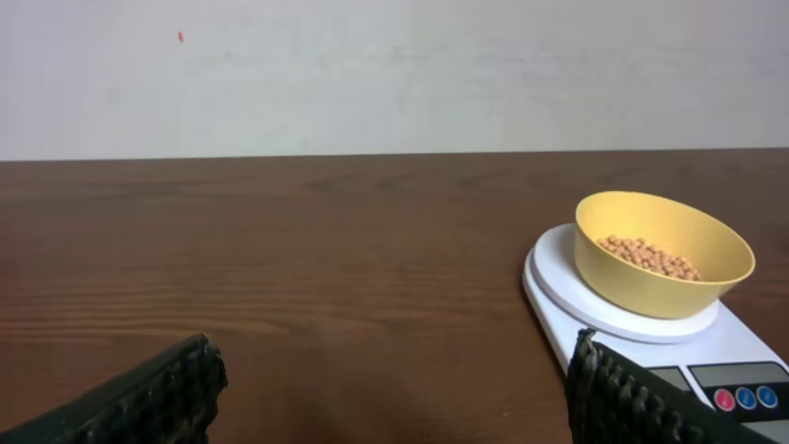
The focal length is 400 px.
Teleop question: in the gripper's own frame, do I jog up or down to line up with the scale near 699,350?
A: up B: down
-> B: down
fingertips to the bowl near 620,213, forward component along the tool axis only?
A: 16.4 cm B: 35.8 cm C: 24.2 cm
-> C: 24.2 cm
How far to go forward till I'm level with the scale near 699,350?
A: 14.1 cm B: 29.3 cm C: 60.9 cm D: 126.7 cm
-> A: 14.1 cm
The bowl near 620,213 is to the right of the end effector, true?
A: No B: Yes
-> B: Yes
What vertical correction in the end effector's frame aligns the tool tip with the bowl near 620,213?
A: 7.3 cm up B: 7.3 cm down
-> B: 7.3 cm down
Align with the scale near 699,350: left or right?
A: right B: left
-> A: right
